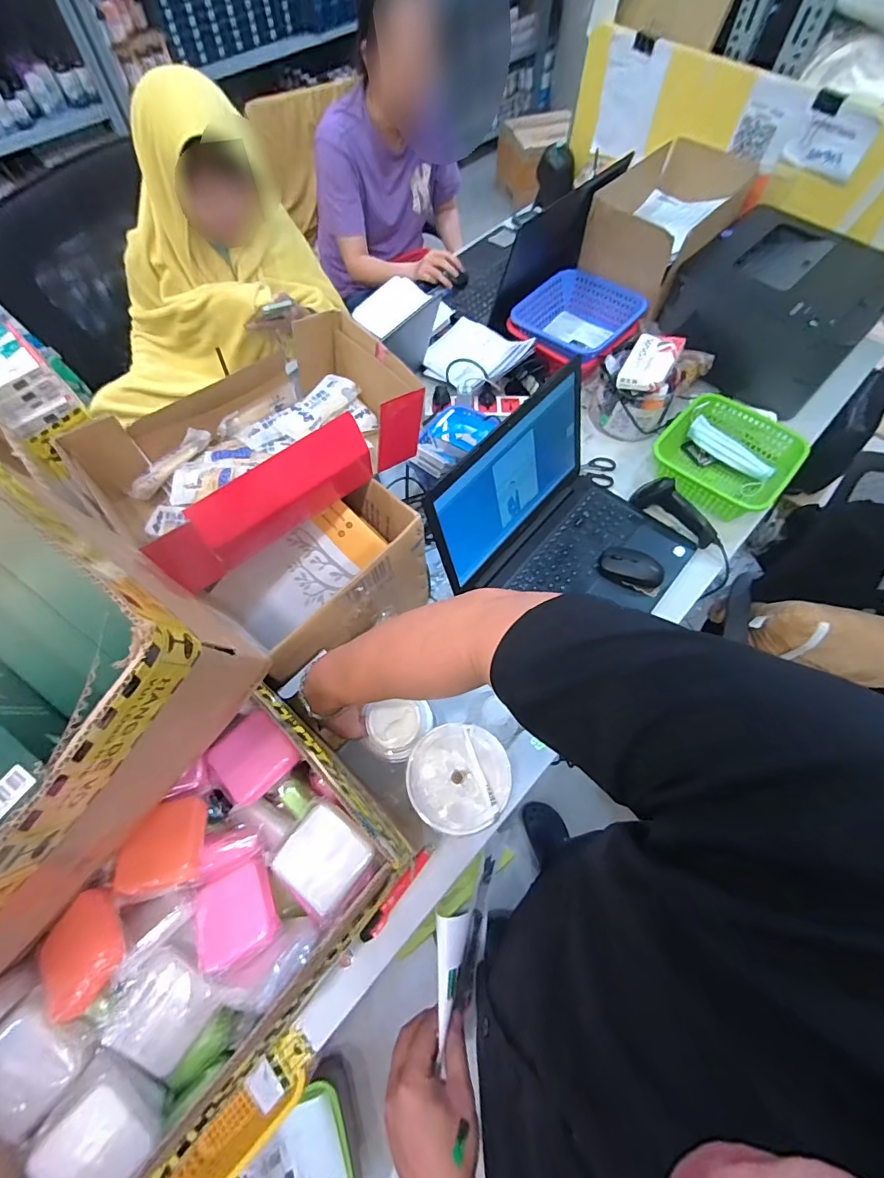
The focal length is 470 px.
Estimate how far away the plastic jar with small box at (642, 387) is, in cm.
94.9
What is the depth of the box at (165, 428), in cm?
59.7
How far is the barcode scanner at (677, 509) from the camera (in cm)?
85.2
